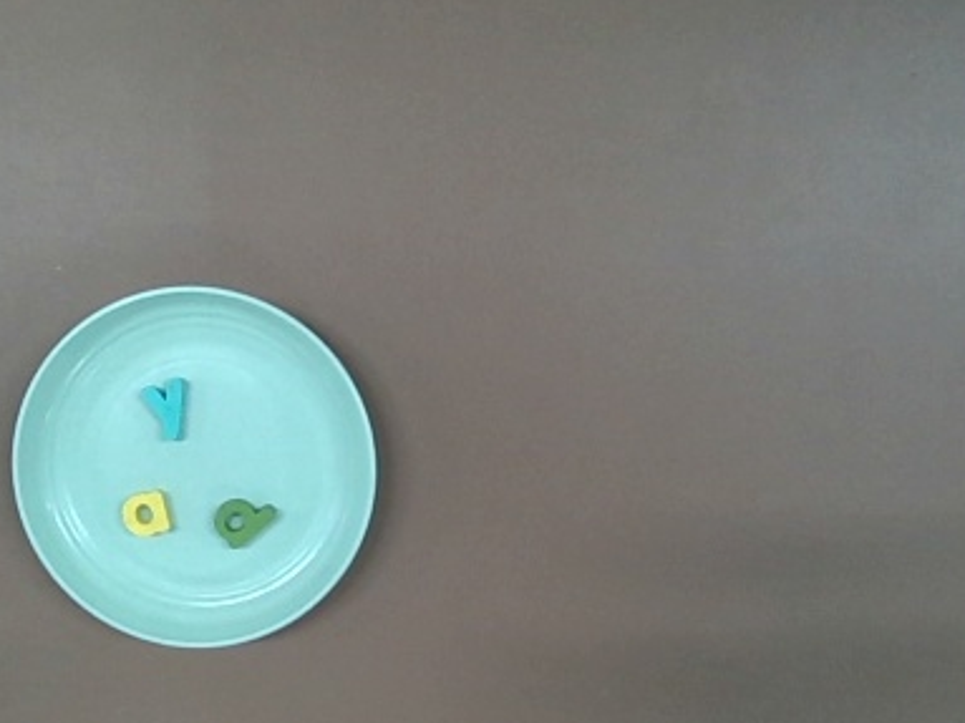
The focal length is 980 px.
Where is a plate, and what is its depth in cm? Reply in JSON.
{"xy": [273, 419], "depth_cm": 54.5}
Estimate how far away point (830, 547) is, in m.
0.55
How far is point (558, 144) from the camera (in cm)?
52.6
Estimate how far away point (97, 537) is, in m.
0.55
